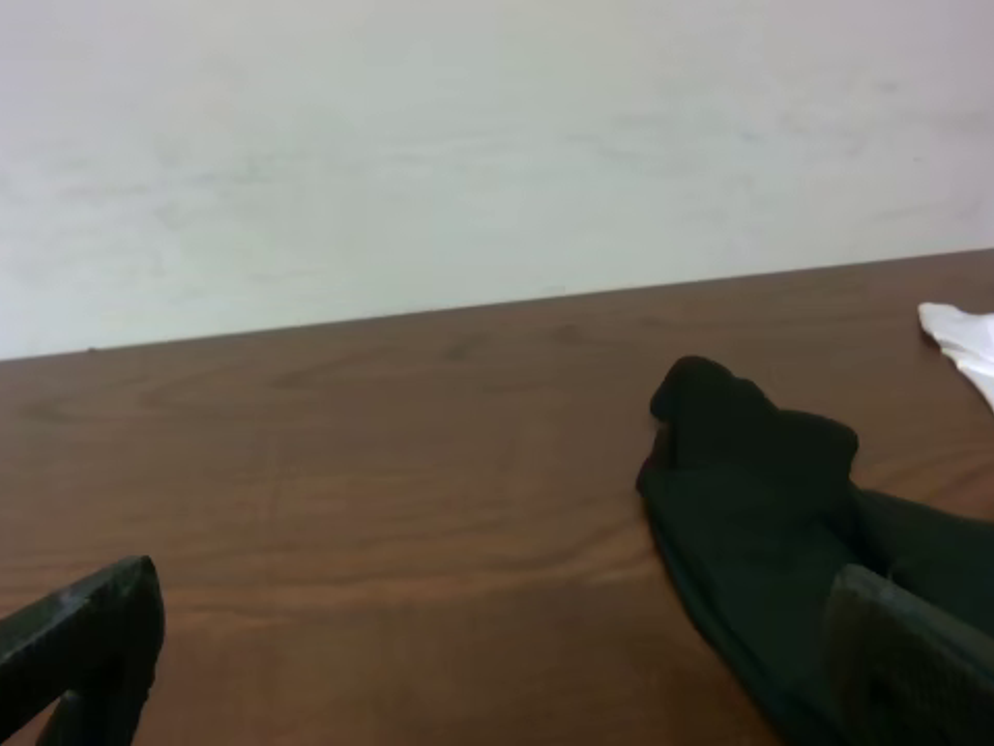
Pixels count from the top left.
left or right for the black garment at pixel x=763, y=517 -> Right.
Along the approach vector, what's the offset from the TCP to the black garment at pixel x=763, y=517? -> About 18.2 cm.
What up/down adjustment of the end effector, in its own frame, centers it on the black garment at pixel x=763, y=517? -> Down 11.8 cm.
